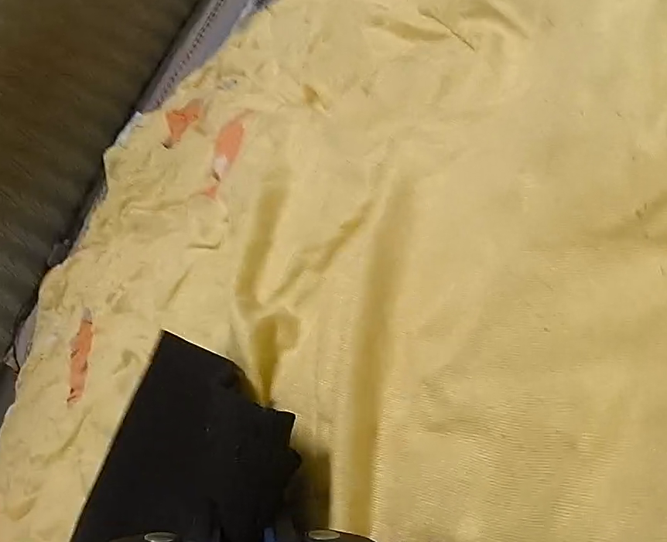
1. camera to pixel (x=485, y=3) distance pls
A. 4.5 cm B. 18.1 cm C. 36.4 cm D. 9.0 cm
B. 18.1 cm
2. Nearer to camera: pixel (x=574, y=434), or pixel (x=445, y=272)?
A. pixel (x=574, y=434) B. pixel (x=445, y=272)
A. pixel (x=574, y=434)
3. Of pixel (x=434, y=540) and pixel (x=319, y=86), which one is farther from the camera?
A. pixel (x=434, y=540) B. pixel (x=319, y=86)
B. pixel (x=319, y=86)
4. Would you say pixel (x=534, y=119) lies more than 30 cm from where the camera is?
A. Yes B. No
B. No
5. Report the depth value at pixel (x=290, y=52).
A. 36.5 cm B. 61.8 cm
A. 36.5 cm
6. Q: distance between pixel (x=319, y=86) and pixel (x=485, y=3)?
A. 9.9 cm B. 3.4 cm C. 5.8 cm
A. 9.9 cm
